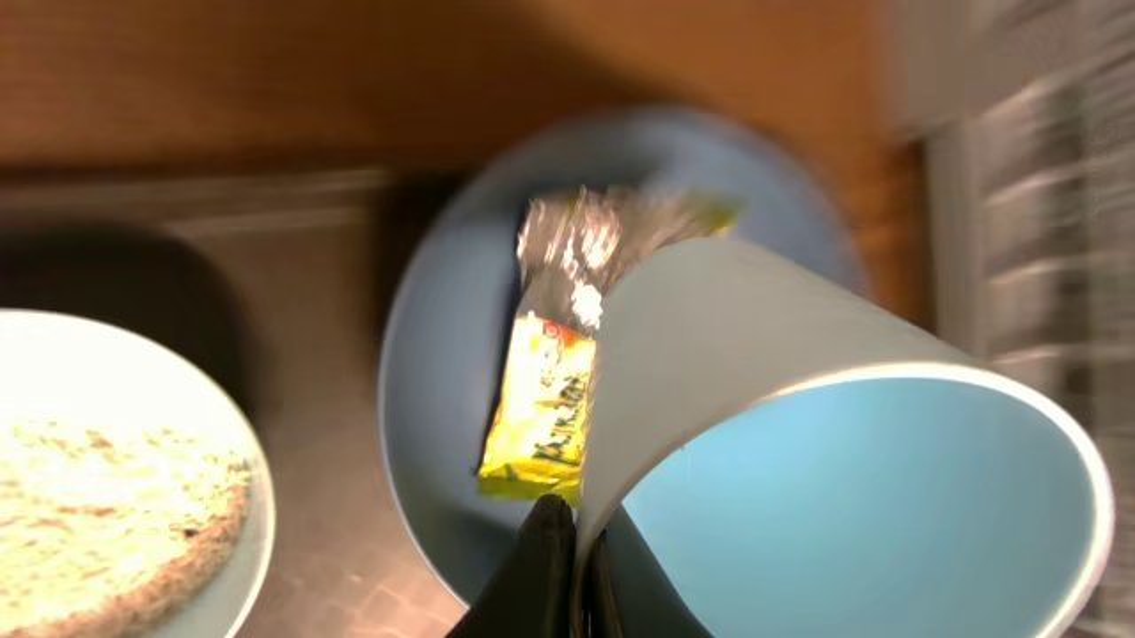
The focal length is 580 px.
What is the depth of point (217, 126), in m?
0.20
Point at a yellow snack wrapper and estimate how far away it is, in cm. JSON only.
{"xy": [534, 445], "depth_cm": 23.7}
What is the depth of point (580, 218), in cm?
23.9
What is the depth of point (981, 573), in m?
0.10
